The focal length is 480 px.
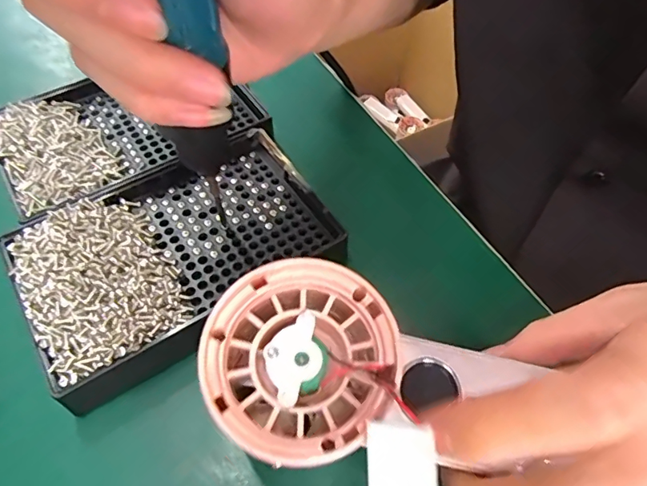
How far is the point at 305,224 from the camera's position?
238mm

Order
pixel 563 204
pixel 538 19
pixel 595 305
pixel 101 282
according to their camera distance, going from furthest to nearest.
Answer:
pixel 563 204 → pixel 538 19 → pixel 101 282 → pixel 595 305

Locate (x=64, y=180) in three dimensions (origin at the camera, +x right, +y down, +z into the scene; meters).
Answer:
(-0.127, -0.031, 0.238)

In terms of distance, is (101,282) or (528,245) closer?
(101,282)

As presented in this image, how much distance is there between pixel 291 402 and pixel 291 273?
0.041 m

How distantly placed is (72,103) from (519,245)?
0.272 m

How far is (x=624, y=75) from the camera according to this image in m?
0.207

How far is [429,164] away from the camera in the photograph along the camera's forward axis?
44.1 cm

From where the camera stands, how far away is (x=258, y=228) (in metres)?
0.235

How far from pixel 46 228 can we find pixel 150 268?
50mm

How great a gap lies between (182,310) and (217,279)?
0.070 feet

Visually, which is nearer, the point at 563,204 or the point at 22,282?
the point at 22,282

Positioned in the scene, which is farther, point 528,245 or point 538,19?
point 528,245

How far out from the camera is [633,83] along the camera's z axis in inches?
8.06

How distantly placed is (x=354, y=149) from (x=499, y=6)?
11.0 centimetres

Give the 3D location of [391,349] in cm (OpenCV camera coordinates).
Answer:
(2.2, 3.4, 15.2)

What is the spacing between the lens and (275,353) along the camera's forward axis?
0.158 meters

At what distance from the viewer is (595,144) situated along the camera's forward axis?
237 millimetres

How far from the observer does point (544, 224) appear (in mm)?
269

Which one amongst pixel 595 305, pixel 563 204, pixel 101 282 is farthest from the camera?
pixel 563 204

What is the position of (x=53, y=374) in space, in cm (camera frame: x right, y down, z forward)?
(-10.2, 5.0, 18.4)

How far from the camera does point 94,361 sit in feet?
0.611
